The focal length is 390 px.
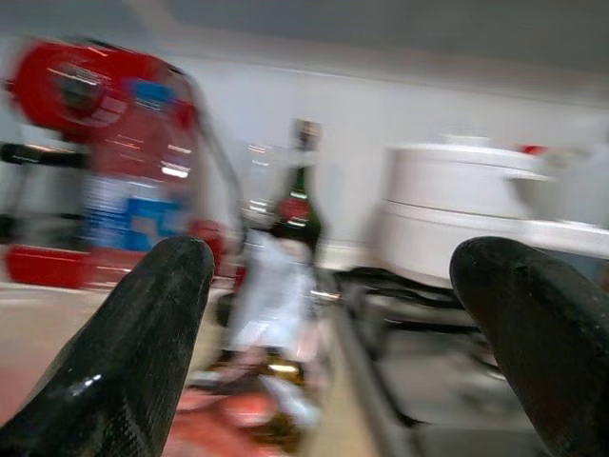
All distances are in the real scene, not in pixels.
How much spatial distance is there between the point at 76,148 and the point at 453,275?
0.535 m

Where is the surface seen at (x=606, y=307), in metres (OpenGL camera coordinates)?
(0.049, -0.014, -0.062)

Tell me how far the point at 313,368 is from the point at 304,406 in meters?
0.032

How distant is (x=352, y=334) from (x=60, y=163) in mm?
447

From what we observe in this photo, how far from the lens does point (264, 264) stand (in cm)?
27.7

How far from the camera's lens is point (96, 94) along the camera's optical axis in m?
0.426

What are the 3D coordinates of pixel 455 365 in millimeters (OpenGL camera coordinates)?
(137, -128, -347)

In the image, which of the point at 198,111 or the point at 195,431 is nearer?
the point at 195,431

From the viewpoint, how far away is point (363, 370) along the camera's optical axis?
1.064 ft

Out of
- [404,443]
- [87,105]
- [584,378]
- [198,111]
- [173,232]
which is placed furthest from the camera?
[198,111]

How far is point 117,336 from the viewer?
0.192 feet

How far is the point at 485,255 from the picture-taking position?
0.282 ft

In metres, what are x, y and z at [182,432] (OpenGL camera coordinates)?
(-0.058, -0.100, -0.183)

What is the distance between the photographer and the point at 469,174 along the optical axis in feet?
1.451

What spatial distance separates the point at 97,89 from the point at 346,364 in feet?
1.280

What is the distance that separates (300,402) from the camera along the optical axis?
223 millimetres

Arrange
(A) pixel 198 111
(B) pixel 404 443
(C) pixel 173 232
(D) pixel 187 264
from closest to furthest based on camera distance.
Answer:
1. (D) pixel 187 264
2. (B) pixel 404 443
3. (C) pixel 173 232
4. (A) pixel 198 111

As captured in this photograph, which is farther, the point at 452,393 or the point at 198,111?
the point at 198,111

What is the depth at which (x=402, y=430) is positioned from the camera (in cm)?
24.6

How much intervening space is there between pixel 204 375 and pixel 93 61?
37.4cm

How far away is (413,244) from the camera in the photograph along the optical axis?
47.8cm

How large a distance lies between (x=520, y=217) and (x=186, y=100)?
444mm

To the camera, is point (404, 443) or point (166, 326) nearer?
point (166, 326)
